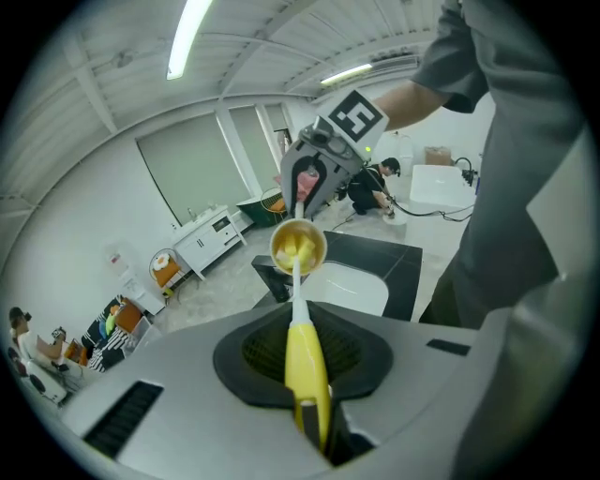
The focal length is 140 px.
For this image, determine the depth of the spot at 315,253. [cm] It's about 20.1cm away.
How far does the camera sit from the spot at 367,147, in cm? Its depth is about 15.7cm.
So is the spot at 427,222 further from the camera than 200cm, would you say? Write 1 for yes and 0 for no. 0
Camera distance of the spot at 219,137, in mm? Estimated at 2231mm.
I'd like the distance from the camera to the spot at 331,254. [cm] About 59.2cm.
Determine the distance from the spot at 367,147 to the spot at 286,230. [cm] About 15.6cm.
